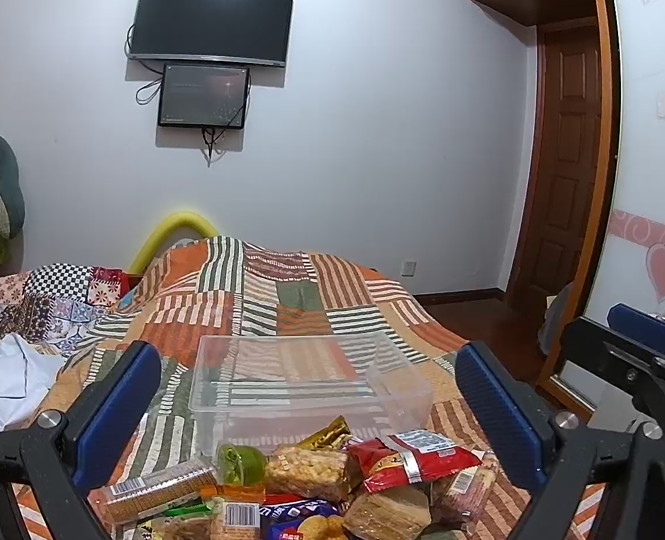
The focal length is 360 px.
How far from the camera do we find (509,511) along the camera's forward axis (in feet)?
0.84

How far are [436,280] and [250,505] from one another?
7.113 feet

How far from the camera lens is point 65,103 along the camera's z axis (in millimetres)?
1176

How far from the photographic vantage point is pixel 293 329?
0.73 meters

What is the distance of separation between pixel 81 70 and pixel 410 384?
1.79 metres

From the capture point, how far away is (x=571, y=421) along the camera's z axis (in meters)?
0.07

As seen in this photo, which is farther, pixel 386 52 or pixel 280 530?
pixel 386 52

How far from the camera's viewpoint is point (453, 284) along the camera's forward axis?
2320mm

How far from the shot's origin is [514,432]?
78 millimetres

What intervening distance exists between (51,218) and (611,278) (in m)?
2.50

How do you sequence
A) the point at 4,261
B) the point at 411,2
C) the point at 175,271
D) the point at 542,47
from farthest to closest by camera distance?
the point at 542,47, the point at 411,2, the point at 4,261, the point at 175,271

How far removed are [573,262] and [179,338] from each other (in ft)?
6.95

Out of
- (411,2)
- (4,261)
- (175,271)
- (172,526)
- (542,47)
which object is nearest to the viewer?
(172,526)

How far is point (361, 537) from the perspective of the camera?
0.21 metres

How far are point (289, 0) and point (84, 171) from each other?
4.178ft

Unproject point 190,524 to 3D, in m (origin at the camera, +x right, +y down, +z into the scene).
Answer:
(-0.101, 0.195, 0.200)

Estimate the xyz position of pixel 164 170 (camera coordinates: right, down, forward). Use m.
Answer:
(-0.776, -0.455, 1.471)

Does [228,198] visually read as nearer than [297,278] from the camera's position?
No

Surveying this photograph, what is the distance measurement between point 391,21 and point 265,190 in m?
1.16

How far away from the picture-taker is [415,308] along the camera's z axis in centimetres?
83.5

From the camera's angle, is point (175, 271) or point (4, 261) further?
point (4, 261)

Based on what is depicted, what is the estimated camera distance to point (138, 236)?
1.53 meters

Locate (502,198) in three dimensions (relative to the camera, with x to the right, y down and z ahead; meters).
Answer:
(1.168, -0.467, 2.205)
